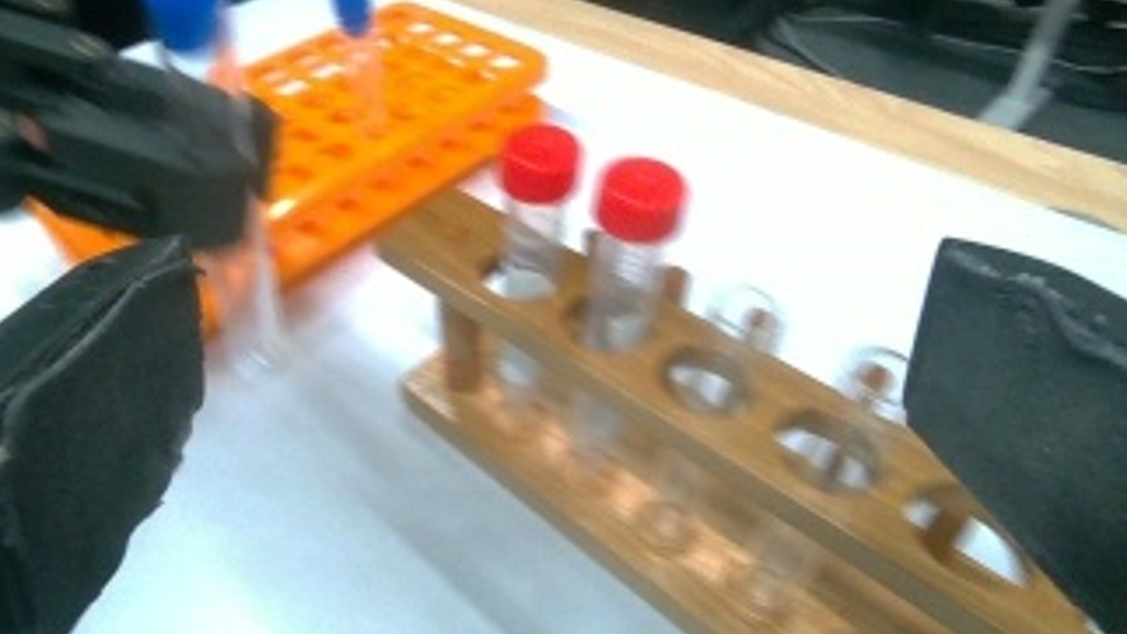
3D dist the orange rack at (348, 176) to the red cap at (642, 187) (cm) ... 18.6
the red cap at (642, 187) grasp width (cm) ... 1.8
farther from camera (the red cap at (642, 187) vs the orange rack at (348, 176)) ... orange rack
